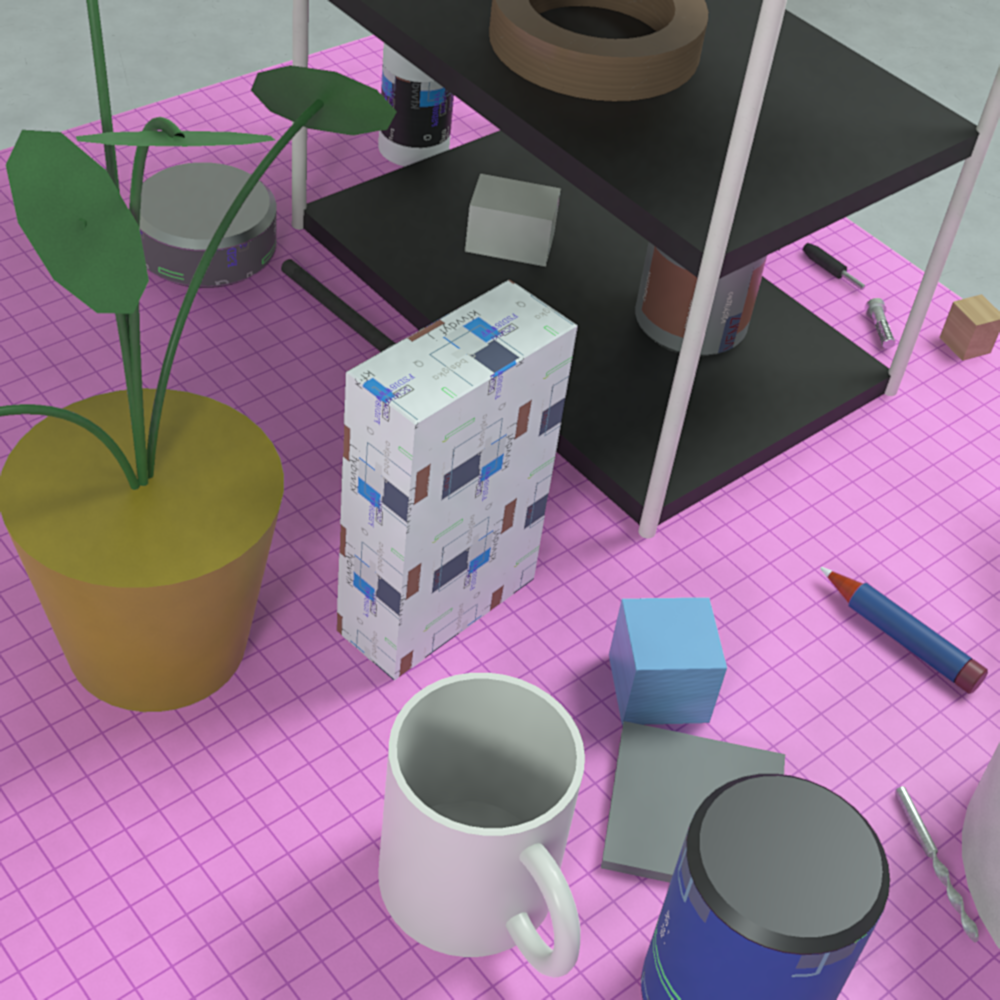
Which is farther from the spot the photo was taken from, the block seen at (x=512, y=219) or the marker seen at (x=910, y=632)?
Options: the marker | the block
the block
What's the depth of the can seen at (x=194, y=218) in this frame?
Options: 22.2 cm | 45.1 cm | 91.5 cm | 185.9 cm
91.5 cm
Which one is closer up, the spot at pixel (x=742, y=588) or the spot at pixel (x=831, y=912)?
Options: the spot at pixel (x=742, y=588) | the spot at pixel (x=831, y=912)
the spot at pixel (x=831, y=912)
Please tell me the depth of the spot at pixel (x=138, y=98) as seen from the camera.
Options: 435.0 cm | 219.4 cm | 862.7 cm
219.4 cm
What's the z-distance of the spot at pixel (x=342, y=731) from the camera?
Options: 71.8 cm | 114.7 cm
71.8 cm
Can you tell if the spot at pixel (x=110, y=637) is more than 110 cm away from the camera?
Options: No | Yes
No
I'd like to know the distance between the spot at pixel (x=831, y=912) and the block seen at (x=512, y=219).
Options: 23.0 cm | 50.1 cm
50.1 cm
